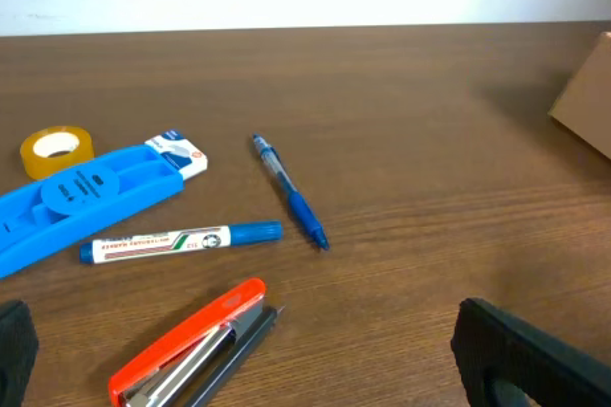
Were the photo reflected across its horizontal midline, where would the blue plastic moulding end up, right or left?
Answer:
left
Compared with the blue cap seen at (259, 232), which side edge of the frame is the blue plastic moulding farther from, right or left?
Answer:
right
